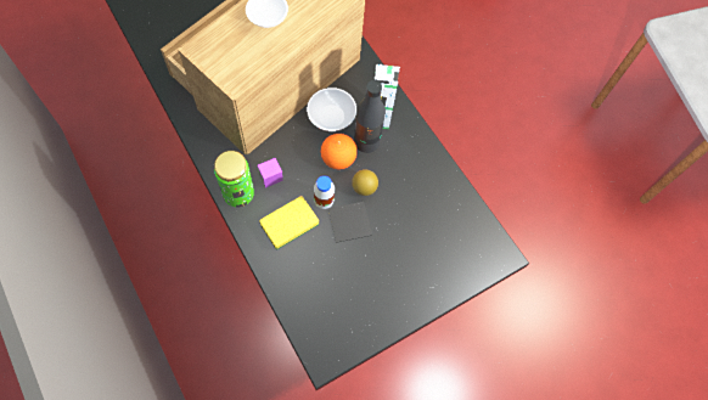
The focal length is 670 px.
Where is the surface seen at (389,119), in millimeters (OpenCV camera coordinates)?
(79, -179, 1485)

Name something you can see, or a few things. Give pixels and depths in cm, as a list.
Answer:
- jar (234, 179): 130.4 cm
- sponge (288, 223): 140.2 cm
- bowl (331, 110): 153.4 cm

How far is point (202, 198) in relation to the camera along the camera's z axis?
2241 mm

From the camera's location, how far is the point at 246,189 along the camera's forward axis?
4.493 ft

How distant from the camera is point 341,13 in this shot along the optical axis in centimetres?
135.4

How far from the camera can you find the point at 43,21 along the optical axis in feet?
8.174

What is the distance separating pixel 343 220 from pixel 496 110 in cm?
118.8

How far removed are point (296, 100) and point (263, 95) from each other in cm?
15.0

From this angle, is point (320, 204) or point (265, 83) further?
point (320, 204)

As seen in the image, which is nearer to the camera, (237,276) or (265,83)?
(265,83)

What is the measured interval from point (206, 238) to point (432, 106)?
0.933 metres

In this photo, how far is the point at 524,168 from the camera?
2.341 meters

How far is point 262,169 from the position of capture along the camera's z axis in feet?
4.655

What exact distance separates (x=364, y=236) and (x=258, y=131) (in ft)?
1.063

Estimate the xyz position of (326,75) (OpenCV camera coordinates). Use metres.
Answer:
(-0.063, -0.285, 1.515)

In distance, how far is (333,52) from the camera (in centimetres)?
145.8

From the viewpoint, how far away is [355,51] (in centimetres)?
154.5
